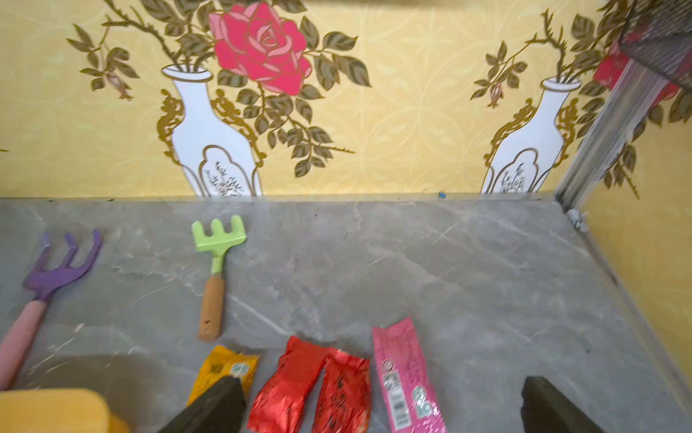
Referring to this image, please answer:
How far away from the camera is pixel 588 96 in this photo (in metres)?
0.45

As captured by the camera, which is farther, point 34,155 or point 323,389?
point 34,155

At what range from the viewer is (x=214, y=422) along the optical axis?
83mm

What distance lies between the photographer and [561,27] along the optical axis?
38.9 centimetres

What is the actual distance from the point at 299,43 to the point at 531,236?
467 millimetres

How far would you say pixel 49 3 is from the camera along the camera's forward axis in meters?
0.41

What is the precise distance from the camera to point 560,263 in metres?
0.45

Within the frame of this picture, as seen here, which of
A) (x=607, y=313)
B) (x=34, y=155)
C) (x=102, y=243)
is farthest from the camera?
(x=34, y=155)

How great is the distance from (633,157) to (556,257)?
0.640 ft

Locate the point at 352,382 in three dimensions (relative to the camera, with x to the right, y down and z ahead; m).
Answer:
(0.010, 0.171, 0.328)

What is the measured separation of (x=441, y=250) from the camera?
480 mm

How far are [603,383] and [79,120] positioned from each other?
817 mm

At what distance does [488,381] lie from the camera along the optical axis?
34.5 centimetres

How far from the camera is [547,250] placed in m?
0.47

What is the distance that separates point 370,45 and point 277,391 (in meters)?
0.42

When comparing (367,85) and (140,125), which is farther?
(140,125)

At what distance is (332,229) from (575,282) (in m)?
0.39

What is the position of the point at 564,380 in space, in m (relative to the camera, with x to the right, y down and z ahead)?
(0.271, 0.189, 0.339)

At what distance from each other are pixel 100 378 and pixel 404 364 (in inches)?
13.85

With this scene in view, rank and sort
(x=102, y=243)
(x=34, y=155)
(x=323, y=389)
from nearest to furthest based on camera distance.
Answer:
(x=323, y=389), (x=102, y=243), (x=34, y=155)

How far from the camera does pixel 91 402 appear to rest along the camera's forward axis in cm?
30.1

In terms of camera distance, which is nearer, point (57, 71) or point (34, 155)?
point (57, 71)

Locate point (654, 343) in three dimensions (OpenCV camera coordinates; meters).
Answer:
(0.429, 0.165, 0.366)
